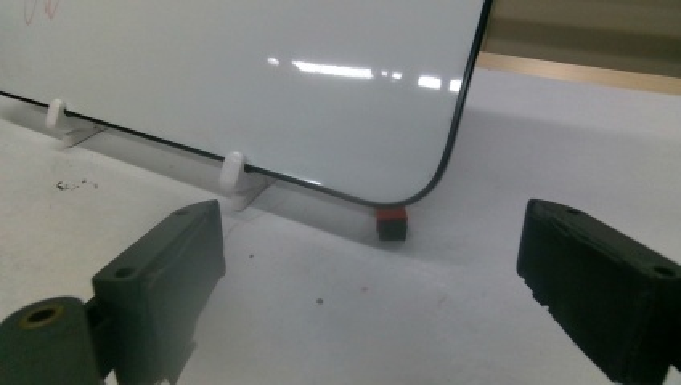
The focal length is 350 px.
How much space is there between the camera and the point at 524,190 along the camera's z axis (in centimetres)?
21.7

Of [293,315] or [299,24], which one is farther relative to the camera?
[299,24]

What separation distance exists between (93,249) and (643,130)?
376 mm

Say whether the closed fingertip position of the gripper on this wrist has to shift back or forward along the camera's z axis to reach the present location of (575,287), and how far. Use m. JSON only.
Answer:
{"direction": "back", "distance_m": 0.037}

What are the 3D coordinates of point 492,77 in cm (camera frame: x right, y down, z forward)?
(14.4, -10.8, 32.9)

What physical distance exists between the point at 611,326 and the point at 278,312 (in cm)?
13.0

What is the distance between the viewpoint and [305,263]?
18.3 centimetres

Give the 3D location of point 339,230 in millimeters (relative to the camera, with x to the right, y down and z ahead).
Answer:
(0, 22, 198)

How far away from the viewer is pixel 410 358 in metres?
0.146

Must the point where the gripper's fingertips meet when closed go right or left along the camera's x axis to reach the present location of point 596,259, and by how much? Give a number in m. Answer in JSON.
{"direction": "right", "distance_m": 0.043}

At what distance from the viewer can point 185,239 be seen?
0.248ft

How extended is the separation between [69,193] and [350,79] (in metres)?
0.203

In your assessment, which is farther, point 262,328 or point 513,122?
point 513,122

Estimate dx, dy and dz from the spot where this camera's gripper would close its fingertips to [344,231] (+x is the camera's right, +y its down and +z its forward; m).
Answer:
(-0.006, 0.016, 0.085)

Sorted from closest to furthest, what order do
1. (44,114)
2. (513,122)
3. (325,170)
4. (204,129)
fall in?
(325,170)
(204,129)
(513,122)
(44,114)

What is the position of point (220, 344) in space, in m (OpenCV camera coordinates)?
(-0.053, 0.067, 0.154)

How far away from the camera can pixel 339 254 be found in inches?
7.34

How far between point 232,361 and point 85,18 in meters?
0.262

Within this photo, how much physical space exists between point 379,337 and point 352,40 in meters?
0.141

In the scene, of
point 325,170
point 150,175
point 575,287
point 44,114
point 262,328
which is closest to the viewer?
point 575,287

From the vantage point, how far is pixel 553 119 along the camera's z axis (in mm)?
272

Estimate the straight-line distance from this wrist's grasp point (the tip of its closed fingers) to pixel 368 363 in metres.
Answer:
0.073

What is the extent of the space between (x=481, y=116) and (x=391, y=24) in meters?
0.146

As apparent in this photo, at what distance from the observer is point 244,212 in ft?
0.692

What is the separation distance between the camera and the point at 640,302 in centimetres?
6.2

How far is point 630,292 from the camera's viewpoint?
0.063 m
